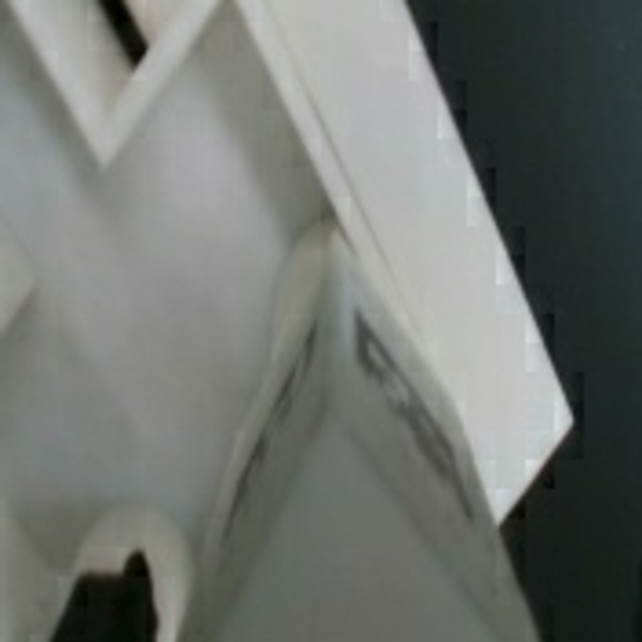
Looking at the spot at pixel (395, 220) and the spot at pixel (187, 293), the camera sits closer to the spot at pixel (395, 220).
The camera is separated from the spot at pixel (151, 31) by 119 mm.
From the viewpoint of this photo, the spot at pixel (151, 344) is 148 mm away.
Measured from the camera, the spot at pixel (217, 439) is 153 mm away.
From the viewpoint of this photo, the spot at pixel (359, 180) is 114 mm away.
The z-distance from the camera to the spot at pixel (548, 610) is 172 mm.
